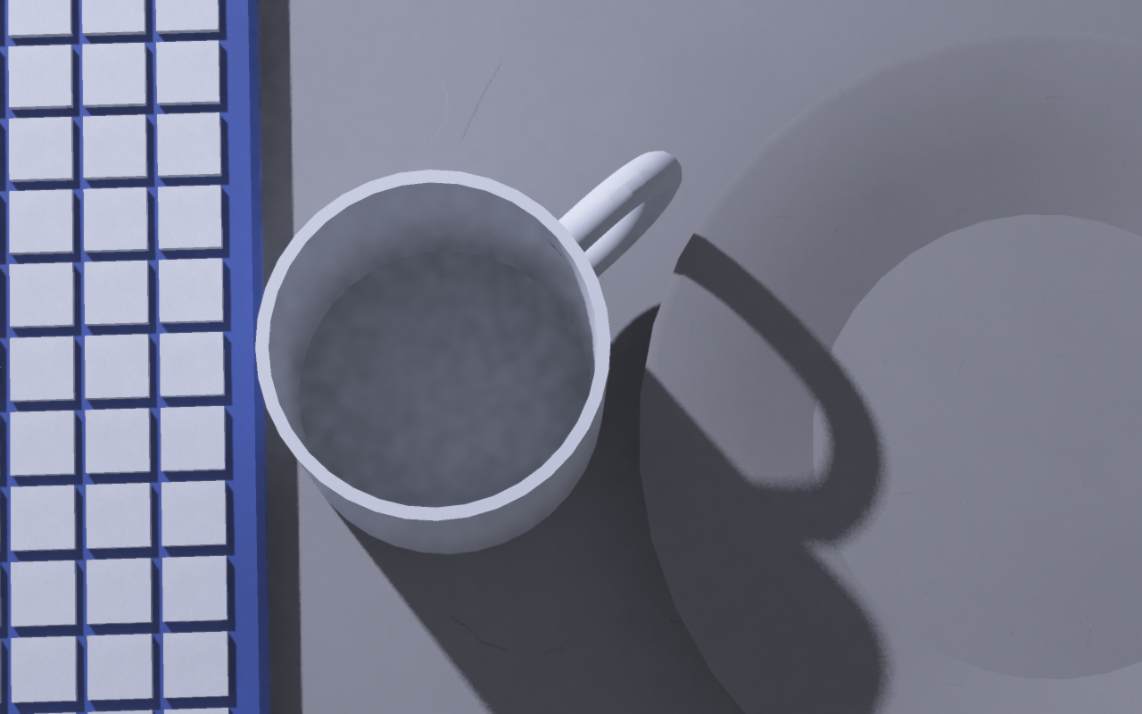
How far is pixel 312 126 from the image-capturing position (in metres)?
0.80

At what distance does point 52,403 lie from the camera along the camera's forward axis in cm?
77.9

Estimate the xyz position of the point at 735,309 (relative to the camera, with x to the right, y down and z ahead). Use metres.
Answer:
(0.042, -0.012, 0.784)

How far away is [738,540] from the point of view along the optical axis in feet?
2.55

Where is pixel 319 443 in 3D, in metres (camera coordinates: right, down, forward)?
(-0.065, 0.022, 0.788)

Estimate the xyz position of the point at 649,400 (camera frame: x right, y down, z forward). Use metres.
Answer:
(0.020, 0.011, 0.775)

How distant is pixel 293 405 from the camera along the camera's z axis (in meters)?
0.76

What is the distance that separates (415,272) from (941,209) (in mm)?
138

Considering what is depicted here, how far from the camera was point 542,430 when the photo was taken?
78.9cm

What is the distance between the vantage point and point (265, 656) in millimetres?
772

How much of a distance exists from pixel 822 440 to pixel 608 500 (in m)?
0.06

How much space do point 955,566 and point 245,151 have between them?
0.21 m

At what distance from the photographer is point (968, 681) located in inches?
30.66

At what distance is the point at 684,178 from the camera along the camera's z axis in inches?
31.62

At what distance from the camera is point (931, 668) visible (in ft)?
2.56

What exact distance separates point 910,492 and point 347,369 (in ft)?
0.49

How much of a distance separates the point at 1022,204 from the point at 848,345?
5.9 centimetres

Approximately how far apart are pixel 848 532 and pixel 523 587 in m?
0.08
